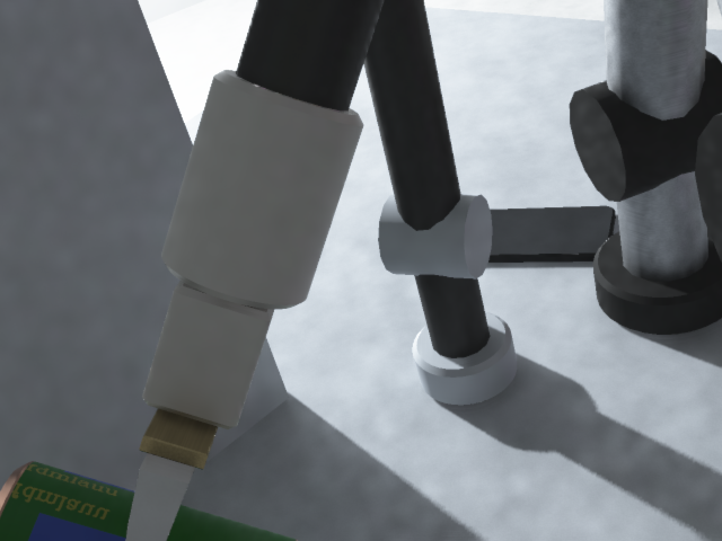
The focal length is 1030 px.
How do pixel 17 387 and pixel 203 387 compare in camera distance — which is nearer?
pixel 203 387

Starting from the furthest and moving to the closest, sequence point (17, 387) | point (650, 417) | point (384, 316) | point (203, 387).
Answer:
point (384, 316) → point (650, 417) → point (17, 387) → point (203, 387)

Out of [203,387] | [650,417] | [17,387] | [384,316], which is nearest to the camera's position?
[203,387]

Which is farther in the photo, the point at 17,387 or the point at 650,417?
the point at 650,417

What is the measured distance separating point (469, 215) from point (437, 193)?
0.028 metres

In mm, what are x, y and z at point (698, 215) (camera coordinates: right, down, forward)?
(235, -38, 712)

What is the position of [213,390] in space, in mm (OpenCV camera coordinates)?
(-53, 43, 369)

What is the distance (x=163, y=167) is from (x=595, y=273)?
331mm

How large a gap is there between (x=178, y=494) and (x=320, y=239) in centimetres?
10.2

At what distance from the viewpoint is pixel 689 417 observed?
67.5 centimetres

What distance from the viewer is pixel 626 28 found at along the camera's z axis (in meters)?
0.620

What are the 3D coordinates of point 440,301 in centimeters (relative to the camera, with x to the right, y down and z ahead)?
(5.4, 2.1, 69.4)

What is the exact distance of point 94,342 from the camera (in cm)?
65.3

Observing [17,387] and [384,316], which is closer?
[17,387]

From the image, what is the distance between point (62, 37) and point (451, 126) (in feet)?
1.820

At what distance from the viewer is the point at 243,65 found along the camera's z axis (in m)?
0.359

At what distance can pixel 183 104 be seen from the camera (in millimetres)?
2888

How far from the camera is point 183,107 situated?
112.98 inches

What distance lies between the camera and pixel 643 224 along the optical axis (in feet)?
2.338

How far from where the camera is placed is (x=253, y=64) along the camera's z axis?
1.161 ft

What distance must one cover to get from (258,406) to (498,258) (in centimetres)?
23.8

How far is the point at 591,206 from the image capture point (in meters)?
0.878

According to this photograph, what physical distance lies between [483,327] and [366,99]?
1.666ft
